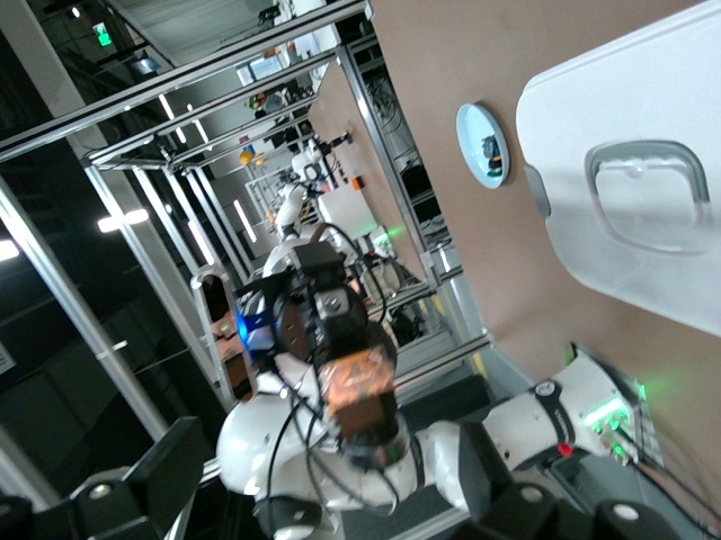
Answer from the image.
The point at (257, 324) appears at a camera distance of 14.3 inches.
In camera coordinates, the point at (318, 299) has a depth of 9.5 inches.
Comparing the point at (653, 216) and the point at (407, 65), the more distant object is the point at (407, 65).
